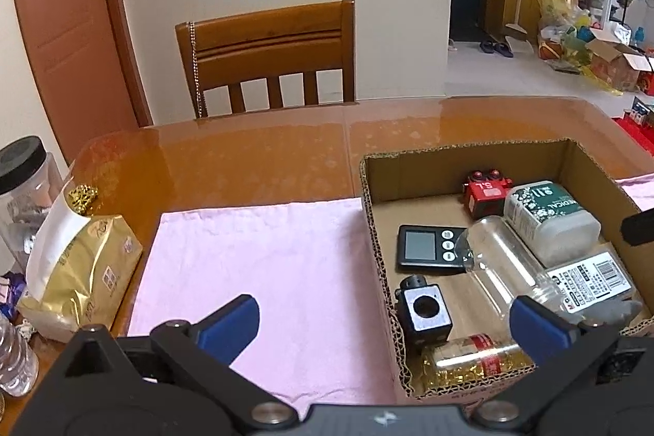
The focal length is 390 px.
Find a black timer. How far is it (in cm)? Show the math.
Position in the image: (422, 246)
Opposite edges: (397, 247), (455, 249)
Apparent size = √((455 - 397)² + (249 - 247)²) = 58 px
Real size ≈ 5.3 cm
Depth = focal length × real size / apparent size = 390 × 5.3 / 58 = 35.6 cm
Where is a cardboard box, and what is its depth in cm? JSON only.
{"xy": [408, 187], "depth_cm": 40.9}
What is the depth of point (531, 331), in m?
0.116
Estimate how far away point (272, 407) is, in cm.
6.2
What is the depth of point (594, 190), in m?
0.378
